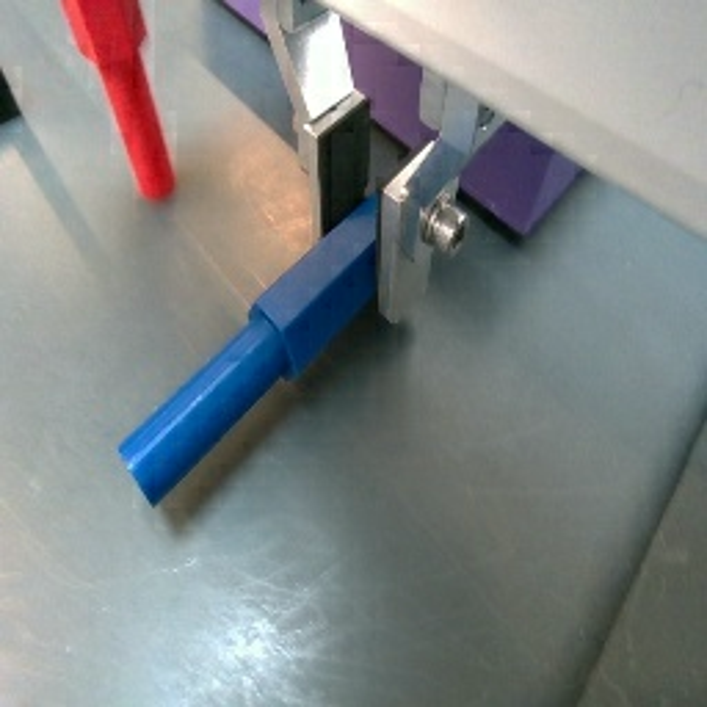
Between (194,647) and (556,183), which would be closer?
(194,647)

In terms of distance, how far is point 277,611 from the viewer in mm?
112

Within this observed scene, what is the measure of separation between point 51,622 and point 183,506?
1.45 inches

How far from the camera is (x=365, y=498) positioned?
0.413 feet

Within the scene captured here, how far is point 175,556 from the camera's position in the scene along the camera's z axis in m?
0.117

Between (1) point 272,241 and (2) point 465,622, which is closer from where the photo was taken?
(2) point 465,622

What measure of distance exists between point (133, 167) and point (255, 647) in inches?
5.61

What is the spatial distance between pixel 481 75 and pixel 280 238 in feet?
0.369

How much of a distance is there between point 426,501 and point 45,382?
0.125 metres

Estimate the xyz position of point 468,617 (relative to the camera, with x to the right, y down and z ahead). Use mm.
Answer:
(32, 52, 112)

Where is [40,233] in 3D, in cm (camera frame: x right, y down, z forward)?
(-12.1, -3.6, 16.9)

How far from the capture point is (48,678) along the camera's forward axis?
10.3 centimetres

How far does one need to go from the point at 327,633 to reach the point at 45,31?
279mm

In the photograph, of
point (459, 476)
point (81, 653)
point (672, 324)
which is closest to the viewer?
point (81, 653)

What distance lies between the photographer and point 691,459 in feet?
0.410

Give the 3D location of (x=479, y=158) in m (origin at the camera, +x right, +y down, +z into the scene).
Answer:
(0.052, -0.057, 0.168)

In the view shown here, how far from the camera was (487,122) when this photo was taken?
0.345 feet

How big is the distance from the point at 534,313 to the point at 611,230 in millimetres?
55

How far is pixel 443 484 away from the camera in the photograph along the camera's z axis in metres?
0.128

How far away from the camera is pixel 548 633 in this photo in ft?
0.365

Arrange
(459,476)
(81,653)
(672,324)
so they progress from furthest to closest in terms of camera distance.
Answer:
(672,324), (459,476), (81,653)

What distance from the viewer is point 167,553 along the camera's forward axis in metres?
0.117

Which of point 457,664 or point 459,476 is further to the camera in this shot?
point 459,476
